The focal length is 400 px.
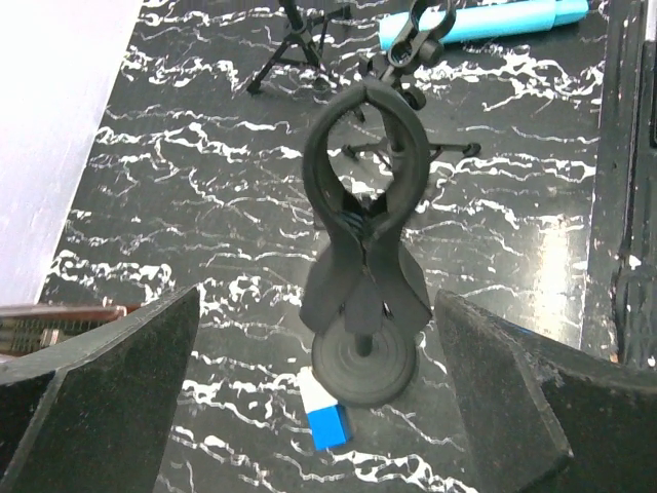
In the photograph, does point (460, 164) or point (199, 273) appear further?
point (199, 273)

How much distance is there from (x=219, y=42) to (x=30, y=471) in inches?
26.35

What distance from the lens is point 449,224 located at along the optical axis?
0.46m

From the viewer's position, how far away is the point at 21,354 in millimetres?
374

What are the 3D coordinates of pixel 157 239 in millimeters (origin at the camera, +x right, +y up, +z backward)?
(-229, 14, -561)

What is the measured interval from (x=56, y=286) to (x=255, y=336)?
1.091 feet

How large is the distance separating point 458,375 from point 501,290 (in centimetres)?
33.5

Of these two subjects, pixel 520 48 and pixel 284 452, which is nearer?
pixel 284 452

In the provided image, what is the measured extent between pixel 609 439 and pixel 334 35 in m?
0.60

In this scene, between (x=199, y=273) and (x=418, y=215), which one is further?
(x=199, y=273)

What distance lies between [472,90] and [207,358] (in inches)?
18.24

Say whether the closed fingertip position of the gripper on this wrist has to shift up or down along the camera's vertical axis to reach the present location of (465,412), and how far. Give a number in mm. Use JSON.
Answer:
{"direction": "down", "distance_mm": 31}

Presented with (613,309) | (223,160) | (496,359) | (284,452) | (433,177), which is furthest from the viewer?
(223,160)

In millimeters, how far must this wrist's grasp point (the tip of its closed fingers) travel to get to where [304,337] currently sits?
333

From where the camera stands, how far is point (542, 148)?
0.45 meters

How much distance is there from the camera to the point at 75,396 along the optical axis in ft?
0.24

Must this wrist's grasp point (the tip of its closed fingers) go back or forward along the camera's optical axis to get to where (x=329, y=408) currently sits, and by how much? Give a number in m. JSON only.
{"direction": "forward", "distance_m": 0.263}

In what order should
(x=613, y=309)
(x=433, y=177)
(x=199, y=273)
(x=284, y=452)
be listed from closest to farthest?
(x=613, y=309) → (x=284, y=452) → (x=433, y=177) → (x=199, y=273)

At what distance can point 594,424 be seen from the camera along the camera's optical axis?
0.210 feet

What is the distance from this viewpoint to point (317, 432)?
0.41m

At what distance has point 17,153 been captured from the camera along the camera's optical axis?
1.791 feet

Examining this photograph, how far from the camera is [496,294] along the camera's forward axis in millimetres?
426

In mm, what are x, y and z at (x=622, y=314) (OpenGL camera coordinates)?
(299, -64, -394)

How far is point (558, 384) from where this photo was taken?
0.242 ft

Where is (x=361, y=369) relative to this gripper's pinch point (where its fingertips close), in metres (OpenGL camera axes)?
(0.046, -0.109, -0.280)

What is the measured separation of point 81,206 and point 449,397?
22.98 inches

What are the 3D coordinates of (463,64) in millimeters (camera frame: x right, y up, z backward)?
(179, 233, -500)
